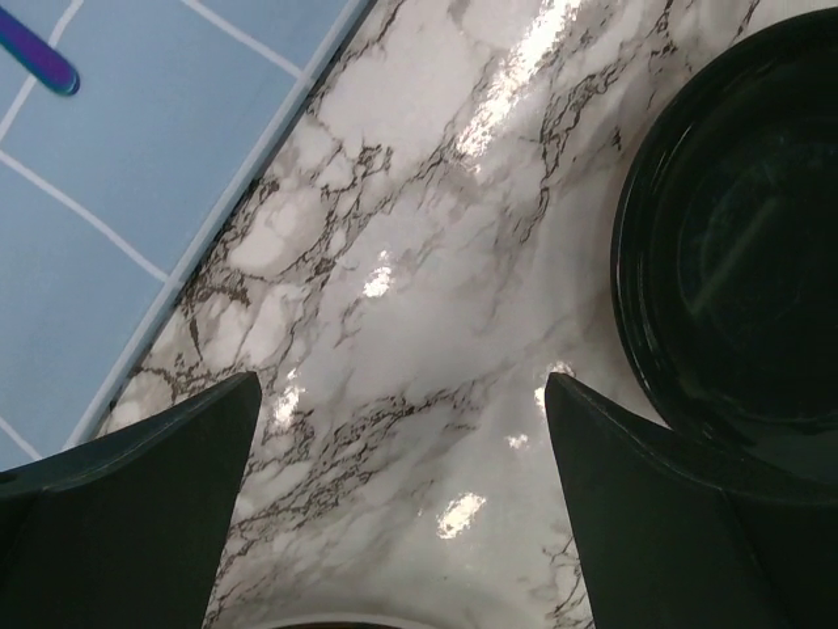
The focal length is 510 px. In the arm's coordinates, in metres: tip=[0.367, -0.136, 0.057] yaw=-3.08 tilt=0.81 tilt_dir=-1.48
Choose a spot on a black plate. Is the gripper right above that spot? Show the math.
Black plate: at (726, 241)
Where the gripper would land: (408, 365)
Error right in the picture ~ 0.109 m
Error up in the picture ~ 0.043 m
Picture right, in the arm's axes = (cos(yaw), sin(yaw)) = (cos(-3.08), sin(-3.08)) = (-0.998, -0.062)
Picture up, in the arm's axes = (-sin(yaw), cos(yaw)) = (0.062, -0.998)
Move = error right * picture right + error up * picture up = 0.109 * (-0.998, -0.062) + 0.043 * (0.062, -0.998) = (-0.106, -0.050) m
Goal = tip + move = (0.367, -0.136) + (-0.106, -0.050) = (0.261, -0.186) m
Distance to move = sqrt((-0.106)**2 + (-0.050)**2) = 0.117 m
Lined up (within 0.02 m)? 0.117 >= 0.02, so no
